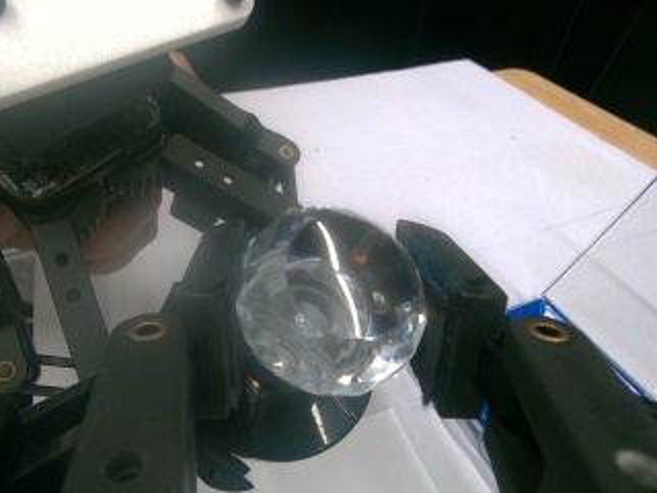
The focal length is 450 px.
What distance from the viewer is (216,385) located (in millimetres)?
75

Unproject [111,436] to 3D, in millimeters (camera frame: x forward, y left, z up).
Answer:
(49, 25, -22)

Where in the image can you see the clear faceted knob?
[327,298]

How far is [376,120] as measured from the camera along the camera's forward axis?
43.4 cm

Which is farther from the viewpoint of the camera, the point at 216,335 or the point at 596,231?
the point at 596,231

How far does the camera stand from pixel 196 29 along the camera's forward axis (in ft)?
0.278

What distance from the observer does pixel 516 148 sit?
0.419 meters

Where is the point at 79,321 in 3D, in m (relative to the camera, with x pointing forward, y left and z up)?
(0.110, 0.065, -0.020)

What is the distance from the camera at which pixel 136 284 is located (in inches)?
10.21

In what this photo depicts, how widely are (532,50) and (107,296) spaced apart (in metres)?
1.431

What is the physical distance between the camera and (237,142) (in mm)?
146

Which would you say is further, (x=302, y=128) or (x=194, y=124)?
(x=302, y=128)

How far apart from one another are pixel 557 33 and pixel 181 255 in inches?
54.45

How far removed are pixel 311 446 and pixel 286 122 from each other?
356 millimetres

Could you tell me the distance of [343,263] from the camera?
3.25 inches

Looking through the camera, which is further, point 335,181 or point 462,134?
point 462,134

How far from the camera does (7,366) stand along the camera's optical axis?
0.331 ft

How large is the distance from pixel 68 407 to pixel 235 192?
84 mm
